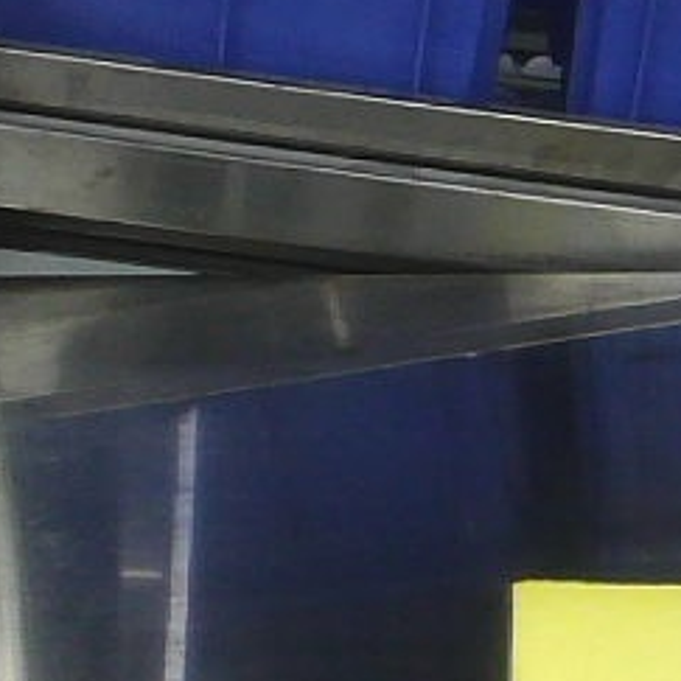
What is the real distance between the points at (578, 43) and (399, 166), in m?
0.120
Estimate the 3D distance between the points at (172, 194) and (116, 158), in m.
0.030
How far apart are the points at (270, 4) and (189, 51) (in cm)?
5.0
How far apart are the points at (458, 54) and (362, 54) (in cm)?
4.9
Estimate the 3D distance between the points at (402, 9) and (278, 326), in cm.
17.3
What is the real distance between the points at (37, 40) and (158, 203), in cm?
12.8
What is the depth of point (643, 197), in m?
0.696
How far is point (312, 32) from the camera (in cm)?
70.4
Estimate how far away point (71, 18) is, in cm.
70.6
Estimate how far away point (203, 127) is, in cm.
68.3
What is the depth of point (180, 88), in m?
0.682
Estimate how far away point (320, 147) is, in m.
0.689
